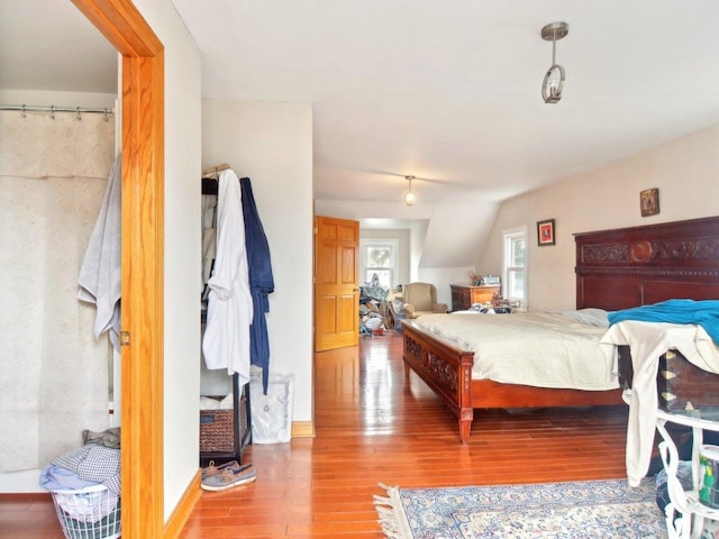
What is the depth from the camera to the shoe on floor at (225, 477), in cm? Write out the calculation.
Edge pixels: (200, 482), (256, 473)
Actual span parallel to the image plane ≈ 30.6 cm
Span in the image = √((256 - 200)² + (482 - 473)²) = 57 px
Focal length ≈ 400 px
Depth = focal length · actual span / span in the image = 400 · 30.6 / 57 = 214.7 cm
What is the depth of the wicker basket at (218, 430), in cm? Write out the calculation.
Edge pixels: (216, 409), (216, 452)
Actual span parallel to the image plane ≈ 25.8 cm
Span in the image = 452 - 409 = 43 px
Depth = focal length · actual span / span in the image = 400 · 25.8 / 43 = 240.0 cm
